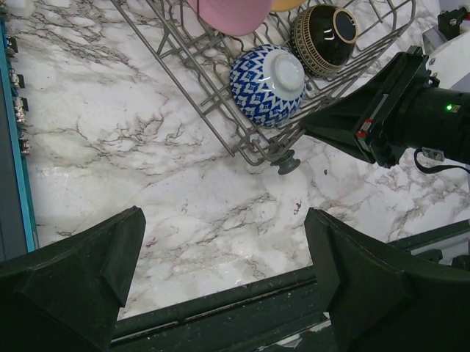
### To slide the dark brown bowl at (x=324, y=31) toward the centre of the photo, which side of it should I push, left or right?
Right.

### Which way, left or right, should you tell someone standing behind the camera and facing the same way to turn so the dark brown bowl at (x=324, y=31) is straight ahead?
Right.

